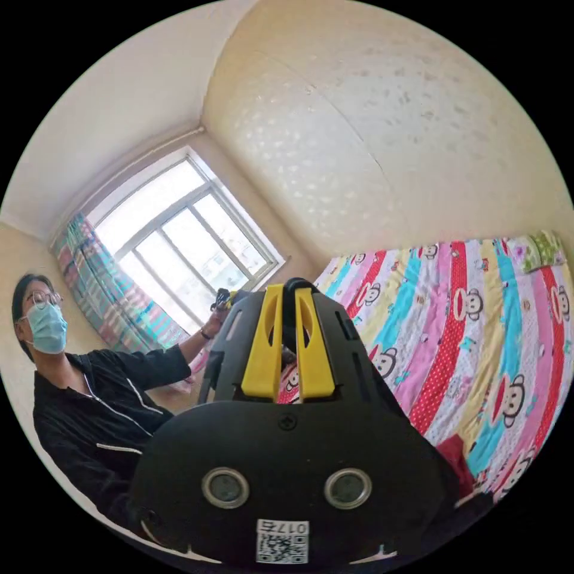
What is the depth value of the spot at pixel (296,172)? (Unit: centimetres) 138.6 cm, roughly.
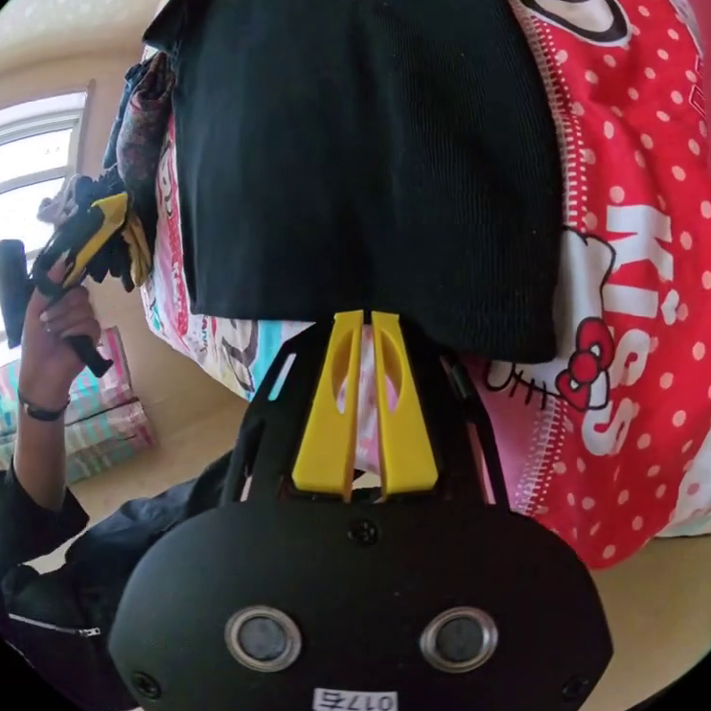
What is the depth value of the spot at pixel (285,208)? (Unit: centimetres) 17.7 cm, roughly.
